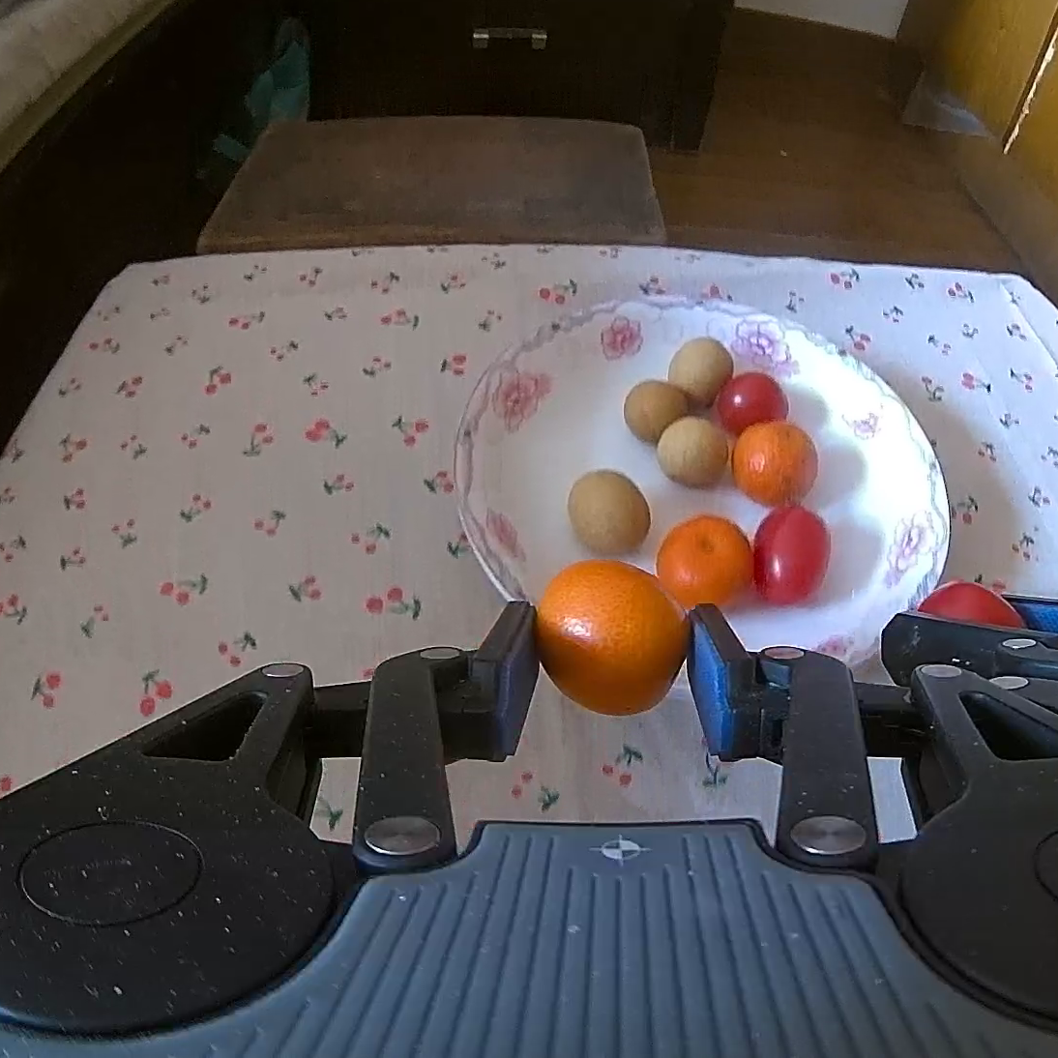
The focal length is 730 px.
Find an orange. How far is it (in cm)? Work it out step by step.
Pixel: (608, 628)
Opposite edges: (539, 601), (678, 670)
Apparent size = sqrt((678 - 539)**2 + (670 - 601)**2) = 155 px
Real size ~ 3.1 cm
Distance from the camera = focal length * real size / apparent size = 730 * 3.1 / 155 = 14.6 cm
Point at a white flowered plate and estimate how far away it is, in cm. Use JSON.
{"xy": [543, 414], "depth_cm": 28.8}
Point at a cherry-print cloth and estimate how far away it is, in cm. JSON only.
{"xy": [221, 487], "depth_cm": 25.9}
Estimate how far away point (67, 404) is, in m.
0.269
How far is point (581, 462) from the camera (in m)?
0.282
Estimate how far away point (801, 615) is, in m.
0.249
